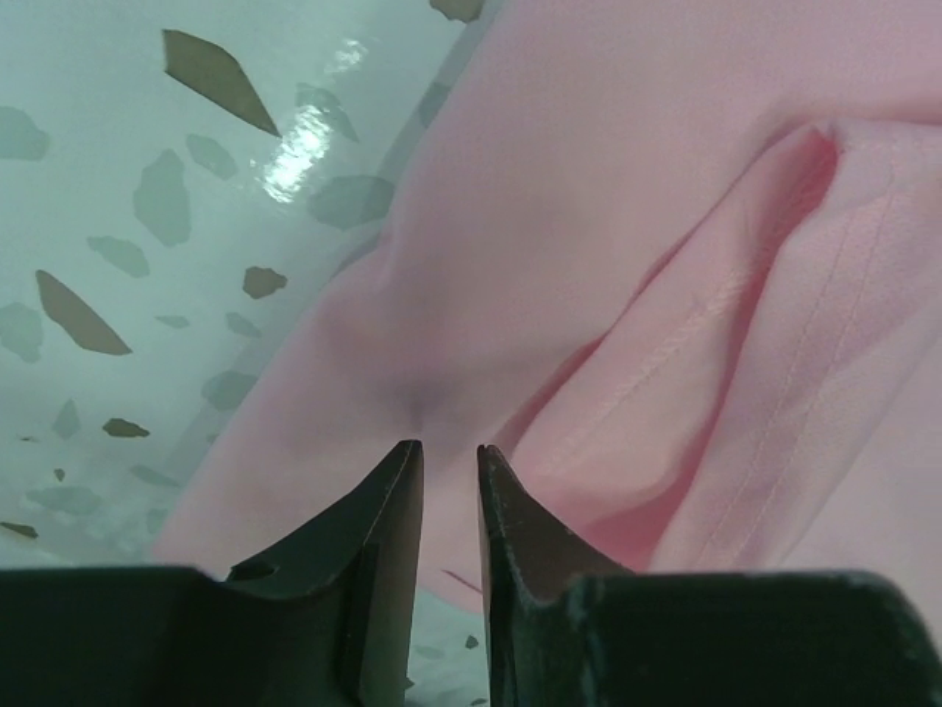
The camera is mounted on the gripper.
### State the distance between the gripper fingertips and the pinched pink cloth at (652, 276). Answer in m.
approx 0.068 m

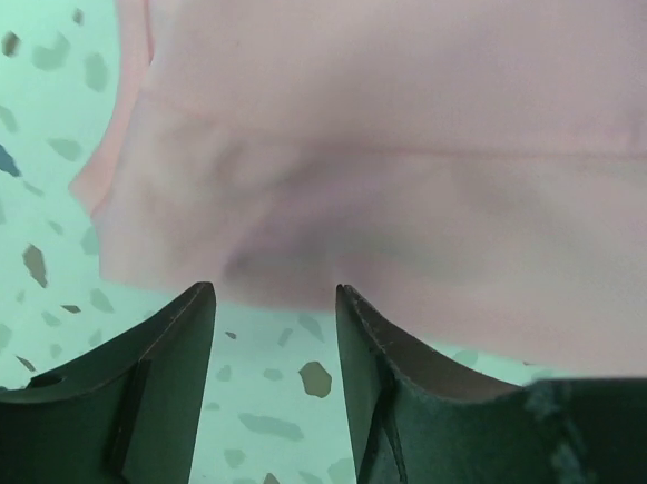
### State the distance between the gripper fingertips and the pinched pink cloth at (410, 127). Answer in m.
approx 0.071 m

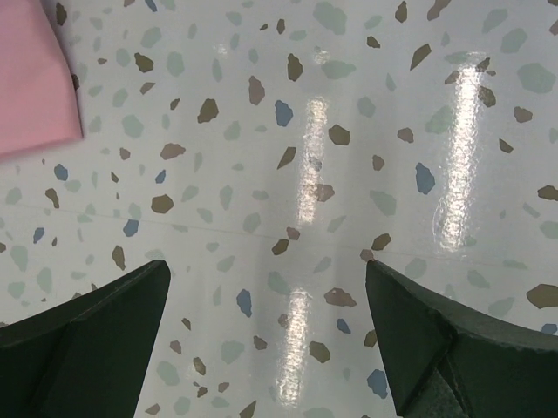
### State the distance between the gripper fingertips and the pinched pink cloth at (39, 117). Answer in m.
approx 0.244 m

